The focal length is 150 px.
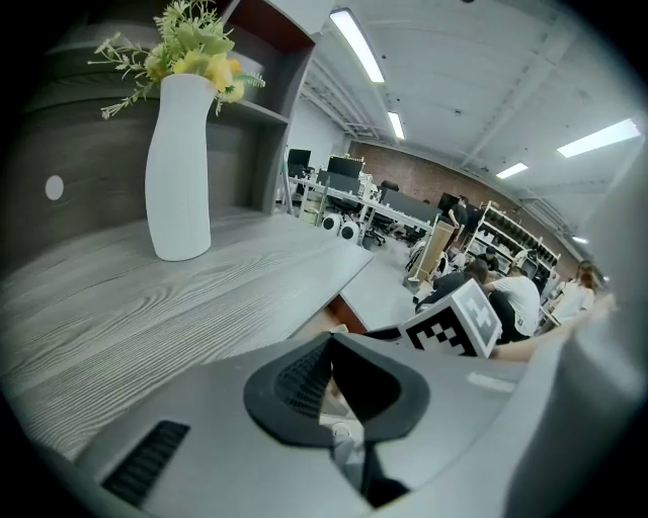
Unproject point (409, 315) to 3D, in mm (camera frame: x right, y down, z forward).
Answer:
(807, 561, 1317)

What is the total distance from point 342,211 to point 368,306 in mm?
2475

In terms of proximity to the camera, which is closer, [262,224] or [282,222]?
[262,224]

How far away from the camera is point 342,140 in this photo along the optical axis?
175.67 inches

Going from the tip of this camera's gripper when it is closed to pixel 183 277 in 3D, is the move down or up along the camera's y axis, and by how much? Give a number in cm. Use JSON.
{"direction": "up", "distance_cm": 2.8}

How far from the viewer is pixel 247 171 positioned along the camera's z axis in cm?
42.5

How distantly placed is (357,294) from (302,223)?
44.93 inches

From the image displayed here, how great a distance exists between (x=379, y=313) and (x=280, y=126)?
1.395 m

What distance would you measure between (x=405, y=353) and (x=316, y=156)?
4998 millimetres

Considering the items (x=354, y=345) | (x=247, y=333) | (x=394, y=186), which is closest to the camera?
(x=354, y=345)

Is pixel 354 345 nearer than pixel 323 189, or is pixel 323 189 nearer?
pixel 354 345

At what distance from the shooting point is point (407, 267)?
7.437 feet

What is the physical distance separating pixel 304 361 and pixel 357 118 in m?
5.087

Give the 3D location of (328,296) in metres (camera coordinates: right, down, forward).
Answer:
(0.004, 0.053, 0.198)

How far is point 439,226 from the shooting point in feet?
5.082

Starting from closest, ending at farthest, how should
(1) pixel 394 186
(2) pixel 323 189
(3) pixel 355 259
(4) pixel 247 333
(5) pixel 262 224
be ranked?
(4) pixel 247 333
(3) pixel 355 259
(5) pixel 262 224
(2) pixel 323 189
(1) pixel 394 186

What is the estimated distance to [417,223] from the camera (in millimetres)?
1796

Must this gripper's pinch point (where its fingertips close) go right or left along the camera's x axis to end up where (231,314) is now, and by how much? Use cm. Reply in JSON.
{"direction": "left", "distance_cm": 10.3}

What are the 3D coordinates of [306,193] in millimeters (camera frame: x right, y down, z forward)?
(-382, -1253, 2875)

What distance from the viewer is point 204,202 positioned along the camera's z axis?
181mm

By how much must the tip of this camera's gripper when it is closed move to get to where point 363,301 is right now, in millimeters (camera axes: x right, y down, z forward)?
(344, 360, 1244)

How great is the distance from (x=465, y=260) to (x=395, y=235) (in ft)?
6.344

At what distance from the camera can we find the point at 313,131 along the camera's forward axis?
348.3 cm

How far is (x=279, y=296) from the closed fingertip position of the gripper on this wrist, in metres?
0.091

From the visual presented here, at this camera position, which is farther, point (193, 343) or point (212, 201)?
point (212, 201)

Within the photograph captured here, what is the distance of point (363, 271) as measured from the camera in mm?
1850

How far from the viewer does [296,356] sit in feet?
0.231
